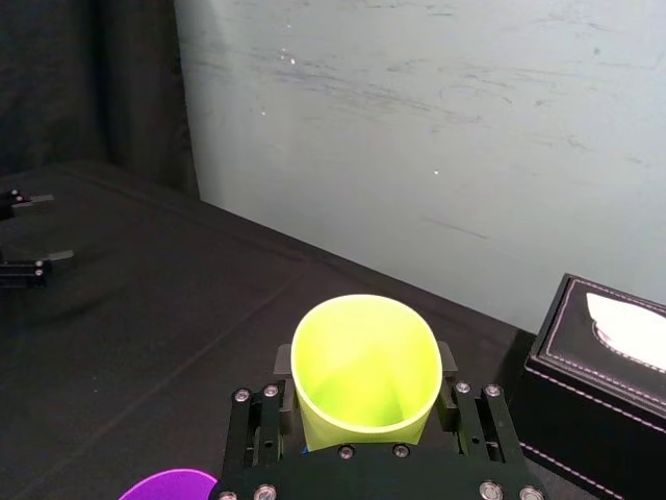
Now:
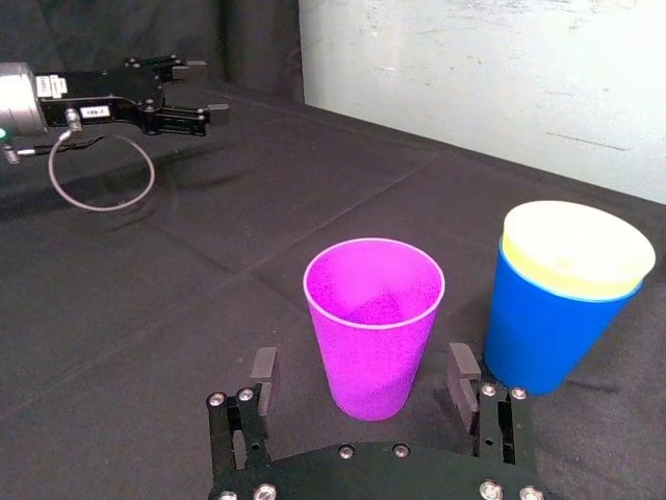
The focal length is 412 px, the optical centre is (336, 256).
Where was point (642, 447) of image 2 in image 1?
out of view
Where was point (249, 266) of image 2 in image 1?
[91, 436]
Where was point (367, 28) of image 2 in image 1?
[257, 108]
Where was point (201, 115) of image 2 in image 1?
[39, 269]
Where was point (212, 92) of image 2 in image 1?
[90, 177]
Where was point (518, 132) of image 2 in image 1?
[397, 215]
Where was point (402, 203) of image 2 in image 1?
[264, 333]
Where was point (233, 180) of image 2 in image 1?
[93, 309]
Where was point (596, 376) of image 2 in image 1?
out of view
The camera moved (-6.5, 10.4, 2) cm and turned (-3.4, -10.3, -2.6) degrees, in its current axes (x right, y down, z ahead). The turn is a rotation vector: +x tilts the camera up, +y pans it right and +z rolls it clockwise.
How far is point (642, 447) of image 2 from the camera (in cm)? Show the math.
In image 1: out of view, so can't triangulate
Depth ≈ 20.3 cm
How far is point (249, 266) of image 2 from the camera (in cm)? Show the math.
In image 1: (91, 436)
Lens distortion: small
Corrected for the turn = (91, 436) rotated by (3.4, 10.3, 2.6) degrees = (180, 386)
Parallax in y = 386 - 266 = 120 px
Pixels from centre = 386 - 256 = 130 px
Depth = (focal length · move down - pixels from centre · move ahead) / parallax = (412 · 10.4 - 130 · 2) / 120 = (4284.8 - 260) / 120 = 4024.8 / 120 = 33.5 cm
